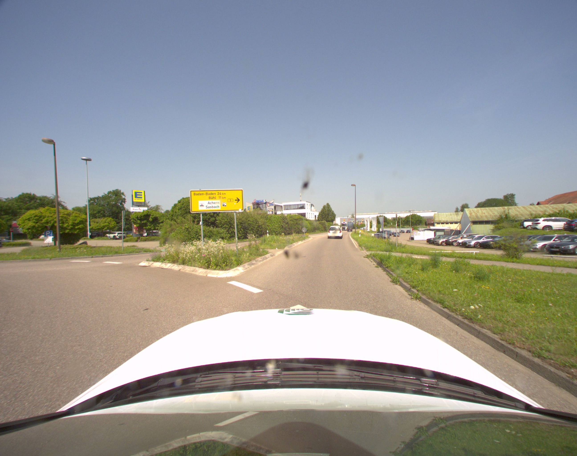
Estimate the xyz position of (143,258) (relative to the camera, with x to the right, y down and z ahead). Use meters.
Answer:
(-8.73, 1.85, 12.61)

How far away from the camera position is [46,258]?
13630 mm

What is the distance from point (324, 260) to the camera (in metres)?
9.61

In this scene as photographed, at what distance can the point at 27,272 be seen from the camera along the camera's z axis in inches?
350

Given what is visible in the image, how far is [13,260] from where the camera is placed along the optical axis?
13.3 metres

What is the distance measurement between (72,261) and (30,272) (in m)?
4.12

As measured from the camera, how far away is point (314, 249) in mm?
13852

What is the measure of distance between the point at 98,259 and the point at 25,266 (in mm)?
2757

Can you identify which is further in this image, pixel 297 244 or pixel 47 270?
pixel 297 244

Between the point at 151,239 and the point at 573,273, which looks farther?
the point at 151,239

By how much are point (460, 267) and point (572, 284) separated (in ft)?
9.04

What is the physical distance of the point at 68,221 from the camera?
2232 centimetres

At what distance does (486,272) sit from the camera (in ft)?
19.6

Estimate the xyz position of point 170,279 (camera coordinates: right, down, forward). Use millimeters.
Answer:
(-3753, 1614, 6646)

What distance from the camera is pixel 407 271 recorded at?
20.5 ft

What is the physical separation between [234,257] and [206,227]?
1524 centimetres

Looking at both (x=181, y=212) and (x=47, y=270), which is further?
(x=181, y=212)

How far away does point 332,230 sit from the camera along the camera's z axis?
25.9m

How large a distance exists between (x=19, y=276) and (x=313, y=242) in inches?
662

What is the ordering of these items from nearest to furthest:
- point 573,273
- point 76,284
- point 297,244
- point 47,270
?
point 76,284 < point 573,273 < point 47,270 < point 297,244

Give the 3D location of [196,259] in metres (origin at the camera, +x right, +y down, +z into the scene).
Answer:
(-4.58, 1.53, 10.24)

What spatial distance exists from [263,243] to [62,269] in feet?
36.2

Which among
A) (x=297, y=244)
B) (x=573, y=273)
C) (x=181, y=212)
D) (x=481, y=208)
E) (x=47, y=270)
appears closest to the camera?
(x=573, y=273)
